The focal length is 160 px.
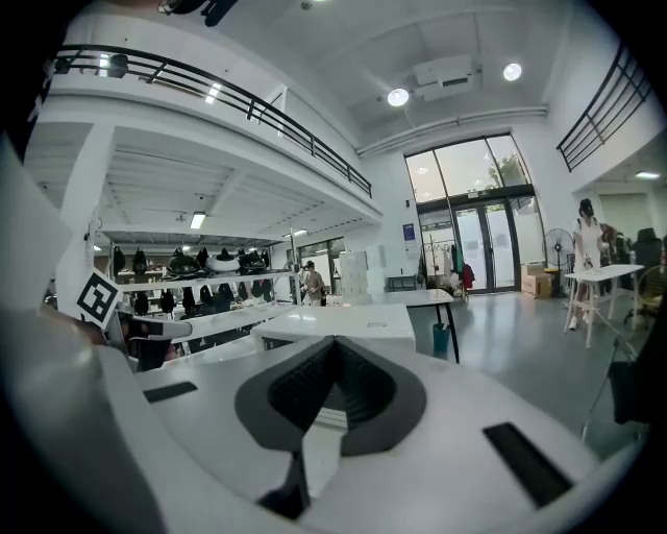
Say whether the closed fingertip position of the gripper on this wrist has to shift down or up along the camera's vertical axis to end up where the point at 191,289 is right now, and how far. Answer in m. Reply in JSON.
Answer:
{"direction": "down", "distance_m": 0.274}

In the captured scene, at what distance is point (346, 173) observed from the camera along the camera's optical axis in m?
3.661

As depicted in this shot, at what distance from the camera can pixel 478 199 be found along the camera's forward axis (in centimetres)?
321.0

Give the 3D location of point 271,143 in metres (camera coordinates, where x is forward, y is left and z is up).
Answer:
(1.567, 0.784, 1.419)

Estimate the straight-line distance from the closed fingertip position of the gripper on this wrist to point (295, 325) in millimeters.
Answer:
347

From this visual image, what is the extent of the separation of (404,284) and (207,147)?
15.480 ft

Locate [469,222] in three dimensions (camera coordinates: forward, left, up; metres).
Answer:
(3.394, -3.533, 1.012)

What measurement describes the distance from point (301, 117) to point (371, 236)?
3.668 m

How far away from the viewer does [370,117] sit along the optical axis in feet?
12.042

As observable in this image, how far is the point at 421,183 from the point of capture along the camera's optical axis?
405.2cm

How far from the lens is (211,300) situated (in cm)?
164.0

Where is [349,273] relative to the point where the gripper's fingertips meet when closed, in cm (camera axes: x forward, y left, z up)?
(457.9, -40.5, -33.5)

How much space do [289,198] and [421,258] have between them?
361.8cm

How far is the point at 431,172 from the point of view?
152.39 inches

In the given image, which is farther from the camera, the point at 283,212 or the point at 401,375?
the point at 283,212

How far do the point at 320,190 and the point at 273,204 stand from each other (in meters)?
1.386

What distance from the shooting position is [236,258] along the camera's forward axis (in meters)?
1.515

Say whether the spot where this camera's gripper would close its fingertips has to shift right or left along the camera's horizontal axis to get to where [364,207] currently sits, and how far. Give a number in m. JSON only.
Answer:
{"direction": "right", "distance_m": 0.703}

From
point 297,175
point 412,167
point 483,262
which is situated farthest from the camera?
point 412,167

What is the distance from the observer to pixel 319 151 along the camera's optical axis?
111.58 inches

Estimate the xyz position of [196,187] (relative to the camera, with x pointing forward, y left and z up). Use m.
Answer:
(1.946, 2.304, 1.213)

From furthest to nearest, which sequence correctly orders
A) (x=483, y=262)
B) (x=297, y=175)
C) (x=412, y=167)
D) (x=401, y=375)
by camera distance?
(x=412, y=167)
(x=483, y=262)
(x=297, y=175)
(x=401, y=375)

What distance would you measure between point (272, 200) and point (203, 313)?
2440 millimetres

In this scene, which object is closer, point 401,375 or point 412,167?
point 401,375

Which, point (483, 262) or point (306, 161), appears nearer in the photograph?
point (306, 161)

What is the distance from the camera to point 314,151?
2.611 metres

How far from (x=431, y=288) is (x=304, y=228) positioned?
4037mm
